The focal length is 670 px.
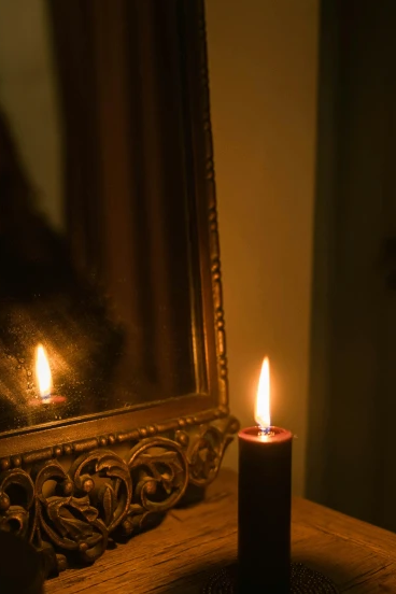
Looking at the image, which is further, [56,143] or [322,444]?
[322,444]

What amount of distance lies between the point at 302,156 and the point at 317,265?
0.20 m

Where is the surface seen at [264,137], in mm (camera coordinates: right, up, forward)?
(110, 266, 1098)

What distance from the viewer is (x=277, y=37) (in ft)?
3.62

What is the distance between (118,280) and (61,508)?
0.91ft

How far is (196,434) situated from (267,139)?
0.50m

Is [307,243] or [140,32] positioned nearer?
[140,32]

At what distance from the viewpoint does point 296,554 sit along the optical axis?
2.56ft

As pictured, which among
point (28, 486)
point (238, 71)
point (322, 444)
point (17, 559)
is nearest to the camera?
point (17, 559)

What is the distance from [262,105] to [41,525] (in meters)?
0.72

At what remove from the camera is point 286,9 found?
1.11m

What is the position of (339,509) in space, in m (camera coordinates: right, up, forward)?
(0.27, -0.40, 1.28)

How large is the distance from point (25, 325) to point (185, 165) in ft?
1.03

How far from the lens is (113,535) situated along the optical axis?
2.70ft

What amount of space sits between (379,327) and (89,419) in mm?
612

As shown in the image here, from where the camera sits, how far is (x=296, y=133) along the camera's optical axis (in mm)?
1149

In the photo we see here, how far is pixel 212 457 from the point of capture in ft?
2.94

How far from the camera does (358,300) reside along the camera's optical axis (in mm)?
1225

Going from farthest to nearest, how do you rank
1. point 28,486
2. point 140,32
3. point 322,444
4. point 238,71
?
point 322,444
point 238,71
point 140,32
point 28,486

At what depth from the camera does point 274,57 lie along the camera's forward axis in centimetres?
110

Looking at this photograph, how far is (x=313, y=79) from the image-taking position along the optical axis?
1176 millimetres

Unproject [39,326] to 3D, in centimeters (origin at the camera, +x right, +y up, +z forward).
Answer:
(-18, -3, 77)

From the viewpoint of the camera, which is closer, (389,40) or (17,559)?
(17,559)
